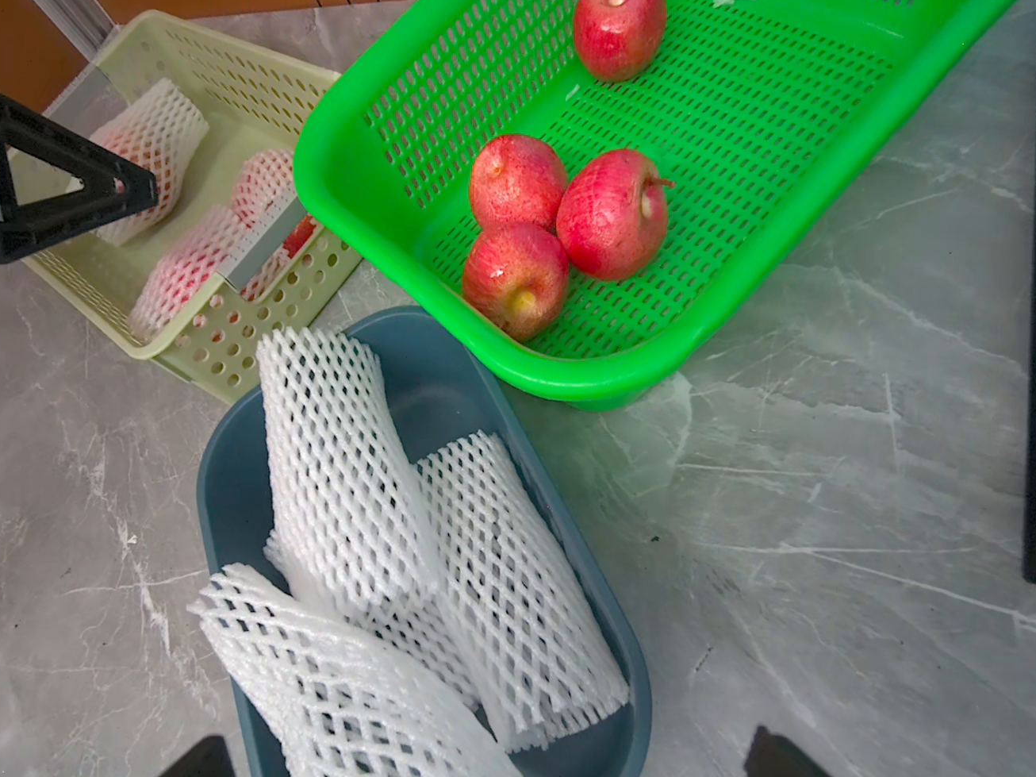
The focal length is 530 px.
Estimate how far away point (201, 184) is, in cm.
48.7
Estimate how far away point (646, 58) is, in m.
0.361
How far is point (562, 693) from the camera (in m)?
0.210
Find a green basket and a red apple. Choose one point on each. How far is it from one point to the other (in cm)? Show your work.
Green basket: pixel (780, 83), depth ≈ 34.9 cm
Red apple: pixel (516, 275), depth ≈ 28.7 cm
Gap across the image ≈ 22.4 cm
Depth gap = 34.9 - 28.7 = 6.2 cm
Total distance = √(gap across the image² + depth gap²) = √(22.4² + 6.2²) = 23.2 cm
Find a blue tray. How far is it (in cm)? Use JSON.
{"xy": [447, 401], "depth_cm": 33.5}
